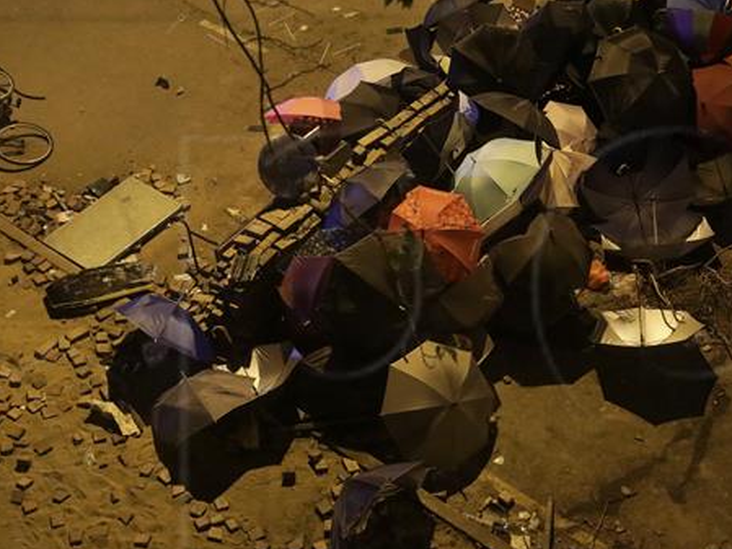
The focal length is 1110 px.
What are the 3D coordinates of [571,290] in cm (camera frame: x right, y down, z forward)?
(194, 15, 1057)

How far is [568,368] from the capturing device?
11073 millimetres

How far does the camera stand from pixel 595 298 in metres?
11.6

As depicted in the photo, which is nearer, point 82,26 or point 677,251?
point 677,251

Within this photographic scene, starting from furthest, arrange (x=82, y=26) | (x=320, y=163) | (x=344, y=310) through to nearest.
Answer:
(x=82, y=26)
(x=320, y=163)
(x=344, y=310)

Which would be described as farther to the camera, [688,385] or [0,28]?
[0,28]

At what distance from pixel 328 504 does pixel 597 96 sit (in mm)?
5257

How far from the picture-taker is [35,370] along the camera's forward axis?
36.0 feet

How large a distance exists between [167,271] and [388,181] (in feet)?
9.17

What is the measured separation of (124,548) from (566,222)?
5012 millimetres

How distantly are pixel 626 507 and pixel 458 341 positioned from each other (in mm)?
2087

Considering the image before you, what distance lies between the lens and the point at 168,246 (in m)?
12.2

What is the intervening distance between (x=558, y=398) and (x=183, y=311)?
3.69 meters

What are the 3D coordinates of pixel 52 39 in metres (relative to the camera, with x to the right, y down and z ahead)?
(-4.22, -3.17, 14.73)

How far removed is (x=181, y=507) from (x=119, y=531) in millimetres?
574

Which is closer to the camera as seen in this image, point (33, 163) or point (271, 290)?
point (271, 290)

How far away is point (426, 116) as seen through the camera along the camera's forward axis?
11.9 m

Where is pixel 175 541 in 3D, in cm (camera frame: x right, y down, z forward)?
(-167, 233, 976)

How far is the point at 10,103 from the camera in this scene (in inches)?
531

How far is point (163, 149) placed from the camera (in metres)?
13.2

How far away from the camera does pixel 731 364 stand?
1101 cm

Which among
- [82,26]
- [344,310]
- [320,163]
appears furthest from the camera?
[82,26]

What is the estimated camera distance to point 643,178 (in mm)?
11317
